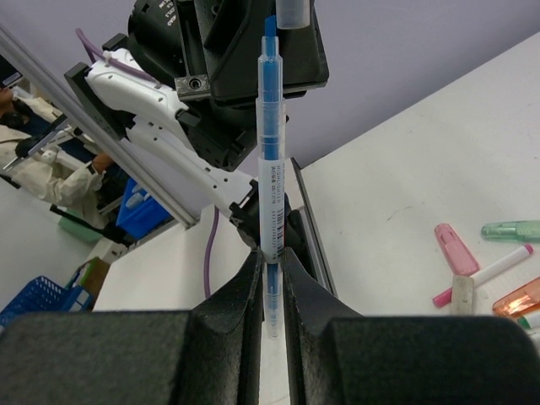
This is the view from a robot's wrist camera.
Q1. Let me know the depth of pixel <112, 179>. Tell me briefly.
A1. Roughly 57.8 inches from the viewpoint.

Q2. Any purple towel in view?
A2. No

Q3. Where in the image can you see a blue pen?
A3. <270, 143>

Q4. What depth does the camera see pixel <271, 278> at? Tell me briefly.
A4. 5.6 inches.

